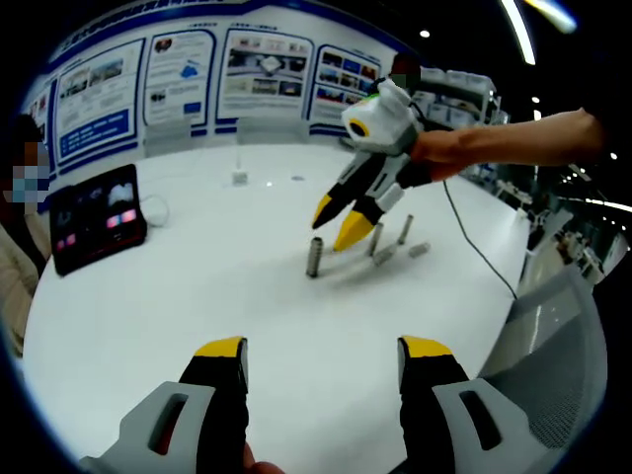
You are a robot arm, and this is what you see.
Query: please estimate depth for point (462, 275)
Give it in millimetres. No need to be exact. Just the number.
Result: 322
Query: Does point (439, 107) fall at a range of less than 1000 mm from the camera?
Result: No
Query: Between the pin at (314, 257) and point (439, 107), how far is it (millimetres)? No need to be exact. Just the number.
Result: 2860
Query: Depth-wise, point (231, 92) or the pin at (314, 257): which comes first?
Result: pin at (314, 257)
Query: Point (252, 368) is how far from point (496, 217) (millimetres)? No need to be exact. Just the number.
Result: 1073
